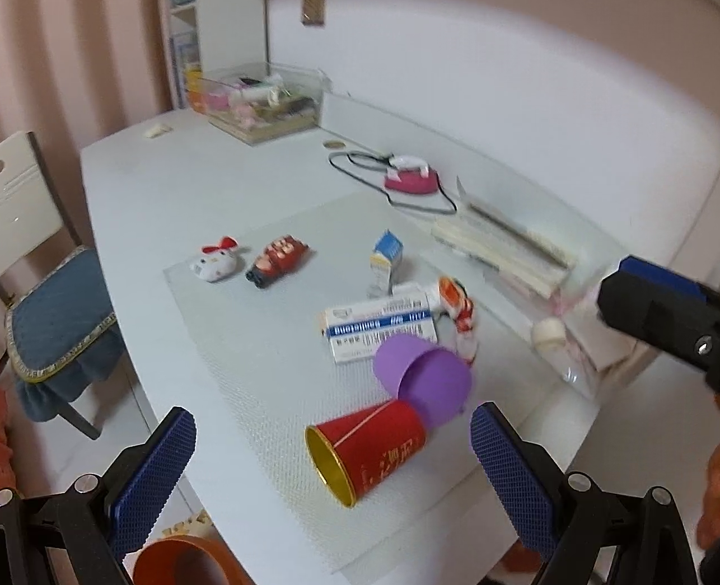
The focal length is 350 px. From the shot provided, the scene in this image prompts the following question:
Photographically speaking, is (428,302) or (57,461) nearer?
(428,302)

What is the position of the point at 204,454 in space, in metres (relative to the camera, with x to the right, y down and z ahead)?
(-0.139, 0.144, 0.261)

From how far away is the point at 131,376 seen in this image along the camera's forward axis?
1.02 metres

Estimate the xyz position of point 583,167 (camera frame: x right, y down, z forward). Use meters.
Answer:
(0.329, -0.188, 0.403)

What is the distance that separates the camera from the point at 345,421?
0.800 ft

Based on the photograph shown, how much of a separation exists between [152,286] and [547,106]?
2.013ft

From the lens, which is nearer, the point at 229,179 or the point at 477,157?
the point at 477,157

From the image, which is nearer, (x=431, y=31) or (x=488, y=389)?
(x=488, y=389)

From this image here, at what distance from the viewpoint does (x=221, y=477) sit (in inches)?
9.84

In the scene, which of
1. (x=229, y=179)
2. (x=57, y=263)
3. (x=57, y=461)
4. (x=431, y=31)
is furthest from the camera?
(x=57, y=263)

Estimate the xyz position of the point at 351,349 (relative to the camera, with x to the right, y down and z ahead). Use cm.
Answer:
(-0.8, 5.5, 33.2)

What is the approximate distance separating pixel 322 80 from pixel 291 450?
0.77 metres

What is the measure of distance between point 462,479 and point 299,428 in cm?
15.7

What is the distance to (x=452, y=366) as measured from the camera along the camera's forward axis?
11.12 inches

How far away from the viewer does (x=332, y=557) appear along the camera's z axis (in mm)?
213

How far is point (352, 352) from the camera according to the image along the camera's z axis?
33.2cm

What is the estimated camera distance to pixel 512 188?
507 millimetres

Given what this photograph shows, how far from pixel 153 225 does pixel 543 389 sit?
0.60 metres

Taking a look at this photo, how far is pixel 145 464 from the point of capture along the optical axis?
70 mm

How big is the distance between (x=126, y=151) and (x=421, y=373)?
3.023 feet

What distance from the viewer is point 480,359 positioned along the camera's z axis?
0.36 m

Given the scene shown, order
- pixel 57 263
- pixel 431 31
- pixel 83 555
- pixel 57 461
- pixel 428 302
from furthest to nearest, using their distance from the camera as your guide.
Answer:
pixel 57 263, pixel 57 461, pixel 431 31, pixel 428 302, pixel 83 555

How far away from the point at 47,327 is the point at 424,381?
0.98 m
